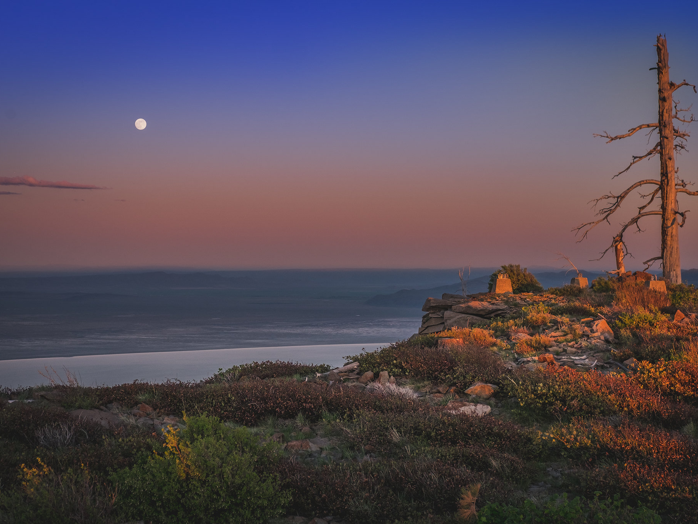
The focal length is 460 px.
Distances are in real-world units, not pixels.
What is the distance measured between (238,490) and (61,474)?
5.00ft

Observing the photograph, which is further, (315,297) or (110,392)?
(315,297)

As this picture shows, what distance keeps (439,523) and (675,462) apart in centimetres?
237

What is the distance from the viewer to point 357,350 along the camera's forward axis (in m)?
12.9

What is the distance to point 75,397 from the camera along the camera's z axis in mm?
6590

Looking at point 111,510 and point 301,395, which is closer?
point 111,510

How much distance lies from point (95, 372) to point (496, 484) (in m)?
9.44

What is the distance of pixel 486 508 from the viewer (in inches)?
125

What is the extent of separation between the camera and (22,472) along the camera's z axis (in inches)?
142

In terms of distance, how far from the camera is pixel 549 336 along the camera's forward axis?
10278mm

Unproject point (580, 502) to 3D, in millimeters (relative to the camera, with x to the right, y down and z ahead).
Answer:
(1907, 1980, 3706)

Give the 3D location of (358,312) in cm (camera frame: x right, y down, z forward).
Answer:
(68, 358, 3221)

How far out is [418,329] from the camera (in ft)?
47.4

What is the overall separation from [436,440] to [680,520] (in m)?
2.21

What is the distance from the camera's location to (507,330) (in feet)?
37.5

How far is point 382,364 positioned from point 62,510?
21.3 feet

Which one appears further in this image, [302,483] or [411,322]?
[411,322]

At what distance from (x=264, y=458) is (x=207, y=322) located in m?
23.8

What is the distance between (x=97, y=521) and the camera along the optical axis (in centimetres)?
313

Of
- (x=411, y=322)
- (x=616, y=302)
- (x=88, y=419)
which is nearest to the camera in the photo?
(x=88, y=419)

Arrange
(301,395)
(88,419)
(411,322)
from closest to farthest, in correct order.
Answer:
(88,419)
(301,395)
(411,322)

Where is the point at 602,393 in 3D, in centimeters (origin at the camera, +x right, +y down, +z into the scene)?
(332, 173, 589)

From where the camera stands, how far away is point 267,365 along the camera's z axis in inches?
378
